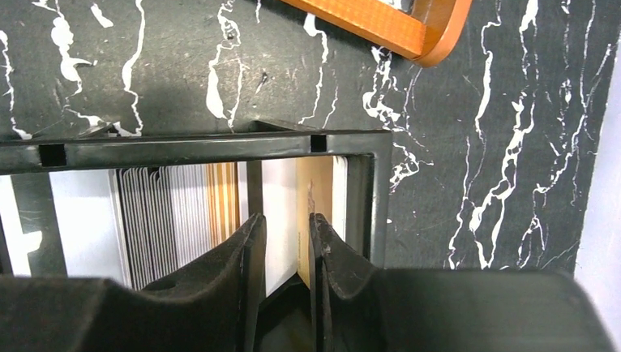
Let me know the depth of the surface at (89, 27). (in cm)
16.6
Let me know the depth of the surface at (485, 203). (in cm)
28.9
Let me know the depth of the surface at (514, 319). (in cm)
3.2
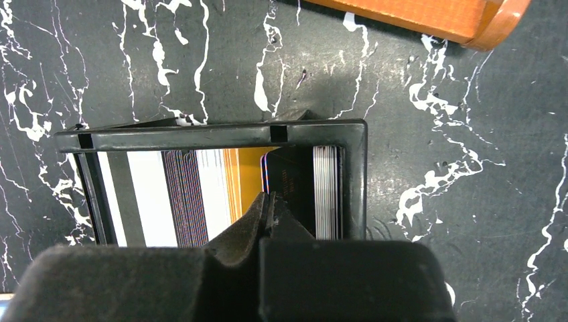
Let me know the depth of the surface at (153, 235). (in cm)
17.7
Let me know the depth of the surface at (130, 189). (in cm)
16.7
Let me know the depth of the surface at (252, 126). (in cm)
11.8
